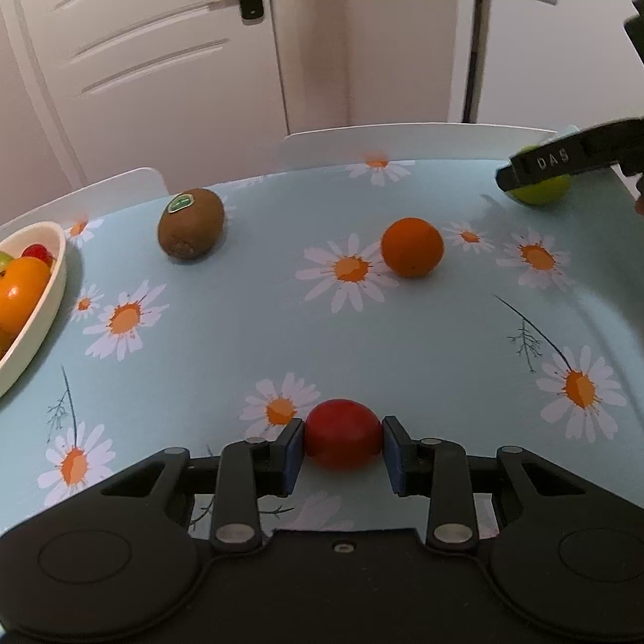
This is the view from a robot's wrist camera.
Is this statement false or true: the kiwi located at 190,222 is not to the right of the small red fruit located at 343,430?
True

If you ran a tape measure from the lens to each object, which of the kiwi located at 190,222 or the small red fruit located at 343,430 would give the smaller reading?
The small red fruit

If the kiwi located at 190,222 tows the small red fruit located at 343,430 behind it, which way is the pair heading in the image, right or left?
Left

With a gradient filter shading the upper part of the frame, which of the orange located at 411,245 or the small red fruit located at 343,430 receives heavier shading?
The orange

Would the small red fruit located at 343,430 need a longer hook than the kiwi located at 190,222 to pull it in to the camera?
No

